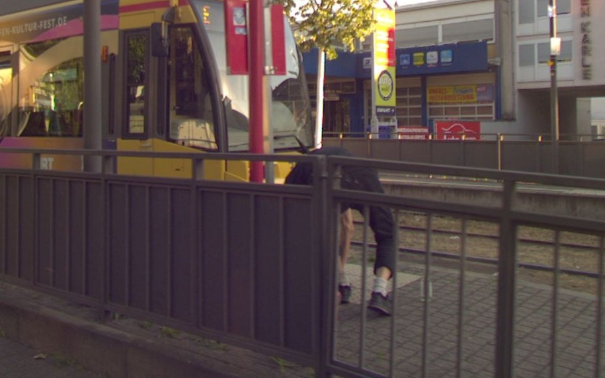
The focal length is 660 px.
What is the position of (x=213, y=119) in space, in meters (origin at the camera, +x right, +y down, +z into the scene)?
(-1.07, -0.80, 7.76)

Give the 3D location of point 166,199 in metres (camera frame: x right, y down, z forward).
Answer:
(-1.54, 0.12, 7.37)

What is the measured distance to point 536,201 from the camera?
10778mm

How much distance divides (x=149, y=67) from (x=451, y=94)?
34.4 m

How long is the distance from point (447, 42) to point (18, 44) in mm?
34024

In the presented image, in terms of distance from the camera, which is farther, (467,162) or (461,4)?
(461,4)

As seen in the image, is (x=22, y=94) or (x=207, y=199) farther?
(x=22, y=94)

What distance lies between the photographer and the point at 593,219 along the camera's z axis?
1038cm

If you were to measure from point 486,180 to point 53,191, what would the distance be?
871 cm

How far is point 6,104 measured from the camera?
8688 mm

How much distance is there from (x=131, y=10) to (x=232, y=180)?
2305 millimetres

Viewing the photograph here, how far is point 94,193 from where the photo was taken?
7.74 metres

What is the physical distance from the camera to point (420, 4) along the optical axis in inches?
1578

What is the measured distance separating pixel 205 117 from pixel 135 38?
1.23 metres

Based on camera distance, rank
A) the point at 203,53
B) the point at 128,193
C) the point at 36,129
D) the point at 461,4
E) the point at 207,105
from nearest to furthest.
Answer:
the point at 203,53
the point at 128,193
the point at 207,105
the point at 36,129
the point at 461,4

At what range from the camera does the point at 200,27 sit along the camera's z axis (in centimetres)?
721

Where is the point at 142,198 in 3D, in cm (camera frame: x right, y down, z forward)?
(-185, 11, 747)

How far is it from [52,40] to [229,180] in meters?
3.18

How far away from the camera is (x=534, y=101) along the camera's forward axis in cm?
4066

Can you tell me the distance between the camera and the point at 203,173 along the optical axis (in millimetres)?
7157

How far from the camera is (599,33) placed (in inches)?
1411

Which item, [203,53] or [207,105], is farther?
[207,105]

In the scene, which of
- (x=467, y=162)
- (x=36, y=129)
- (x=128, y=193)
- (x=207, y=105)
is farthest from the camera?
(x=36, y=129)
